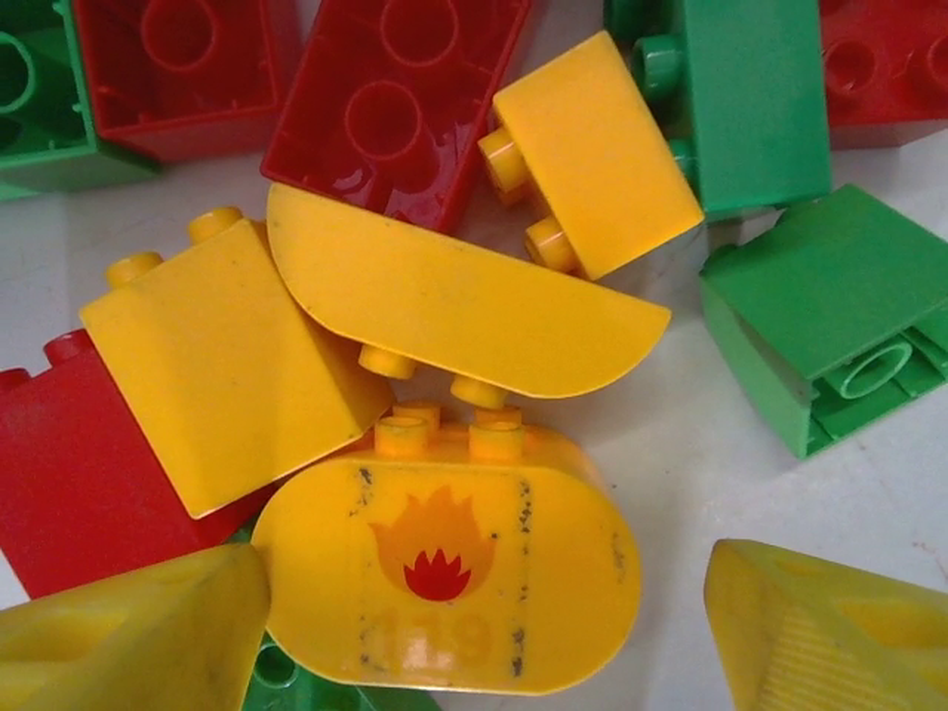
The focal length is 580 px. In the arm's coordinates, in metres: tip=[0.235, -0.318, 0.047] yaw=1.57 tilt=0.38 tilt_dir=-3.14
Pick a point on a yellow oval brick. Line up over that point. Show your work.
Yellow oval brick: at (443, 571)
Going straight down, the gripper lands at: (484, 571)
Offset right in the picture ≈ -0.006 m
Offset up in the picture ≈ 0.001 m
Picture right, in the arm's axes = (cos(yaw), sin(yaw)) = (cos(1.57), sin(1.57)) = (0.001, 1.000)
Picture up, in the arm's axes = (-sin(yaw), cos(yaw)) = (-1.000, 0.001)
Move = offset right × picture right + offset up × picture up = -0.006 × (0.001, 1.000) + 0.001 × (-1.000, 0.001) = (-0.001, -0.006) m
New position = tip + move = (0.235, -0.318) + (-0.001, -0.006) = (0.234, -0.324) m
Distance to move = √((-0.001)² + (-0.006)²) = 0.006 m
Lined up before moving (within 0.02 m)? 0.006 < 0.02, so yes
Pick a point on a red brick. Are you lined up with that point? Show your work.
Red brick: at (408, 97)
Going straight down, the gripper lands at: (484, 571)
Offset right in the picture ≈ -0.010 m
Offset up in the picture ≈ 0.076 m
Picture right, in the arm's axes = (cos(yaw), sin(yaw)) = (cos(1.57), sin(1.57)) = (0.001, 1.000)
Picture up, in the arm's axes = (-sin(yaw), cos(yaw)) = (-1.000, 0.001)
Move = offset right × picture right + offset up × picture up = -0.010 × (0.001, 1.000) + 0.076 × (-1.000, 0.001) = (-0.076, -0.010) m
New position = tip + move = (0.235, -0.318) + (-0.076, -0.010) = (0.159, -0.328) m
Distance to move = √((-0.076)² + (-0.010)²) = 0.077 m
Lined up (within 0.02 m)? 0.077 ≥ 0.02, so no
